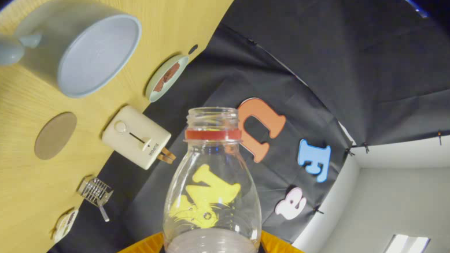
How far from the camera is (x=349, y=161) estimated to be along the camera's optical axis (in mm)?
1537

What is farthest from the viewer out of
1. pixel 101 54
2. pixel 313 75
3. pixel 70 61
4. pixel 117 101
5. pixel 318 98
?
pixel 318 98

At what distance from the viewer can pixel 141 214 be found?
72.8cm

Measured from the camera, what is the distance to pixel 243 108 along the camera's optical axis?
969 mm

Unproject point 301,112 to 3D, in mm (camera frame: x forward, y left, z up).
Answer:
(1117, -479, 116)

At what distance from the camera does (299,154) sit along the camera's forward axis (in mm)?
1135

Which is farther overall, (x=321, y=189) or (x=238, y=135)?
(x=321, y=189)

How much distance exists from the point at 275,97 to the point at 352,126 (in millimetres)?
682

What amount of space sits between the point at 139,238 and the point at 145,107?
73.5 cm

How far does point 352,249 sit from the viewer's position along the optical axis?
1171 millimetres

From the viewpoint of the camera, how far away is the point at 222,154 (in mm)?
97

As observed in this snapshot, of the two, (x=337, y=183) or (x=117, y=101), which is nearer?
(x=117, y=101)

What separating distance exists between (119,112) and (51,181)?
10.58 inches

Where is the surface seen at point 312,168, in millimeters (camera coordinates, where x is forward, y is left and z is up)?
(1194, -618, -314)

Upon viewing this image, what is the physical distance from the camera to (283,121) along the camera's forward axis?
3.537 feet

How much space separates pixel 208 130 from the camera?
9.5cm

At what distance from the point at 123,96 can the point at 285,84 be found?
905 mm

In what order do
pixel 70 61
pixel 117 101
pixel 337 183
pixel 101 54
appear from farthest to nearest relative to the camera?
1. pixel 337 183
2. pixel 117 101
3. pixel 101 54
4. pixel 70 61

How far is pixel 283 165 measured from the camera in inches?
42.55

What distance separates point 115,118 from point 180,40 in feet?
0.991

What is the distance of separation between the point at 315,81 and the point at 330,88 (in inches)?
4.30

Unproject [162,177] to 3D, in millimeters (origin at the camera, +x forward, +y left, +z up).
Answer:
(783, 277, -253)

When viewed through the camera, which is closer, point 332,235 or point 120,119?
point 120,119
